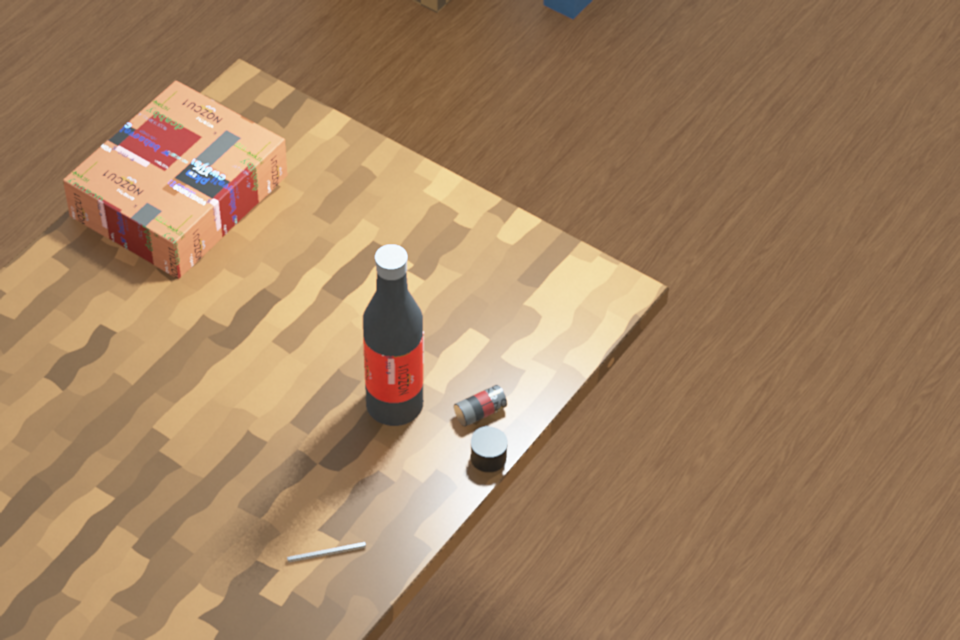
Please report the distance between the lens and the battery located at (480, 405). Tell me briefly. Depth: 7.4 feet.
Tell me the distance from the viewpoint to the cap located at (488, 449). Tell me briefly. 7.2 feet or so.
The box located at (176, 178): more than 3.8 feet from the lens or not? yes
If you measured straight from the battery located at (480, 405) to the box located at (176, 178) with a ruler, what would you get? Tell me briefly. 1.4 feet or so.
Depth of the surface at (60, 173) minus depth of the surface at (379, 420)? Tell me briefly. By about 4.7 feet.
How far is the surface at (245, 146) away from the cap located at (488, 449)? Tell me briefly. Looks like 1.5 feet.
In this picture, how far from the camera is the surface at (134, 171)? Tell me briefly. I'd say 7.8 feet.
